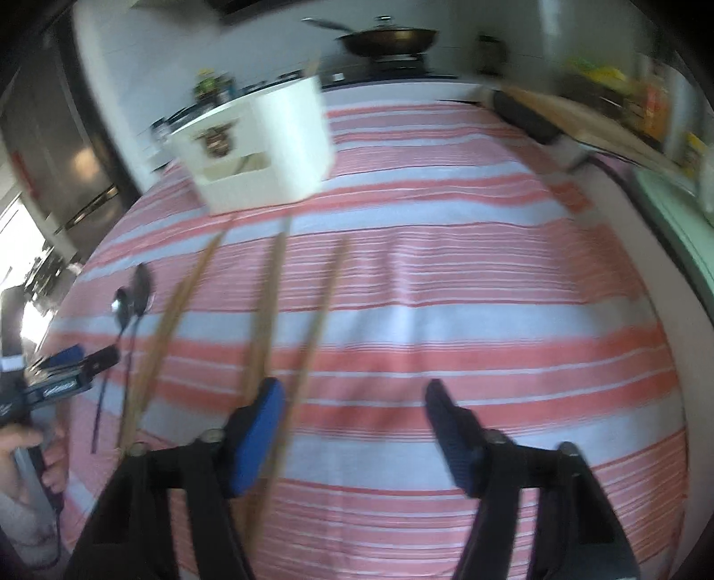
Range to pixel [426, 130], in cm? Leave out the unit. 35.3
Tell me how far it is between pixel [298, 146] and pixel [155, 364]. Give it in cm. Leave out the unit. 24.0
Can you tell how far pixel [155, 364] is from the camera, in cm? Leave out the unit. 17.7
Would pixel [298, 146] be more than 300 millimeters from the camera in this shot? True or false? False.
